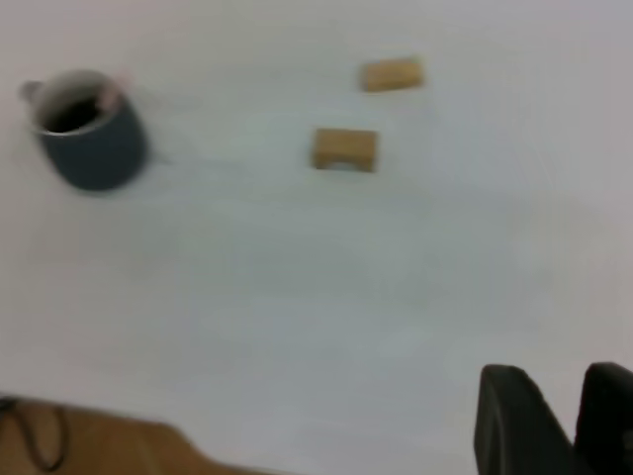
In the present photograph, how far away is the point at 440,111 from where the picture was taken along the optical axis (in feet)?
2.033

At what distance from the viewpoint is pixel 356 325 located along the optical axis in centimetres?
51.3

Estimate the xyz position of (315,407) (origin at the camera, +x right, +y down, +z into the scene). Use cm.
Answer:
(0.2, 13.1, 48.1)

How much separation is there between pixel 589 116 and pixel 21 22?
632mm

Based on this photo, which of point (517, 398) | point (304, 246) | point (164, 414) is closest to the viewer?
point (517, 398)

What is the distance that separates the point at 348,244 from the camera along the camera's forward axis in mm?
551

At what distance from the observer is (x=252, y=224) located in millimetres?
564

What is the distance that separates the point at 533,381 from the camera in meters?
0.487

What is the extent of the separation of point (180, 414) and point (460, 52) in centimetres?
46.7

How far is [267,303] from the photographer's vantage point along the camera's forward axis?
0.525 metres

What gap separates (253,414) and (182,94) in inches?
13.66

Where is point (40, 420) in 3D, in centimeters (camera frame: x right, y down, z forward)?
(-57.5, 37.5, 128.3)

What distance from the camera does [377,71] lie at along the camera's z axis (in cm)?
64.4

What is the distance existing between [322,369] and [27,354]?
0.248 metres

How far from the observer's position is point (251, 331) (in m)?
0.513

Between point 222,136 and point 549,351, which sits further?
point 222,136

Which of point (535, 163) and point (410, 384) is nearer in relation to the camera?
point (410, 384)

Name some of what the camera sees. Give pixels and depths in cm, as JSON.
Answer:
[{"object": "cup", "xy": [94, 148], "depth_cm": 54.0}]
